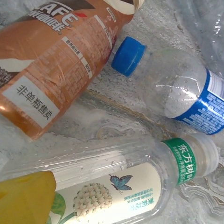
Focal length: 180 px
the brown bottle at (50, 61) vertical offset from gripper line, tool frame ... Up by 0.054 m
the brown bottle at (50, 61) distance along gripper axis ... 0.034 m
left/right shift for the brown bottle at (50, 61) ... Left by 0.049 m
